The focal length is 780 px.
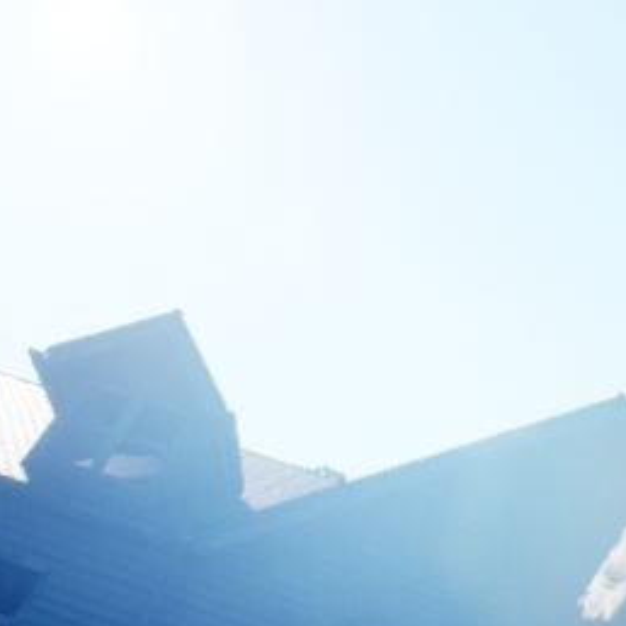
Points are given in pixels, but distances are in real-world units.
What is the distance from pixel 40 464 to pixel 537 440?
7.54 m

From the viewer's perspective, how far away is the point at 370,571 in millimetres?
10782

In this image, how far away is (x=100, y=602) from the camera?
34.8ft

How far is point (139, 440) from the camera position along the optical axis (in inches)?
494

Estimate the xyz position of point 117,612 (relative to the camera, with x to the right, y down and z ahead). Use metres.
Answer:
(-2.46, 3.91, 10.52)

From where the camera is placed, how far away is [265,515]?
1084 centimetres

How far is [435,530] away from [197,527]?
134 inches

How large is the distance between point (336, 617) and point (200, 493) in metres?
3.75

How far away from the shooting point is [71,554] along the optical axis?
11071 mm

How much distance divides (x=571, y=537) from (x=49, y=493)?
740 cm

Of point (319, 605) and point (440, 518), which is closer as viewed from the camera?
point (319, 605)

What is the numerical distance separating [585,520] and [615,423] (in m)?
1.93

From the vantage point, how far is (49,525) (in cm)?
1136

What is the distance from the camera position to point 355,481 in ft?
36.6

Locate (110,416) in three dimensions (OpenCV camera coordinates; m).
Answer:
(-3.47, 1.83, 14.26)

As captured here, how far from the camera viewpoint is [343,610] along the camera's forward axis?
34.2 ft

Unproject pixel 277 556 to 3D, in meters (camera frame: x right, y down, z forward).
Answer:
(-0.42, 3.40, 10.96)

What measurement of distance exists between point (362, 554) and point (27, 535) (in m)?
4.63

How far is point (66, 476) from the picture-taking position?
477 inches
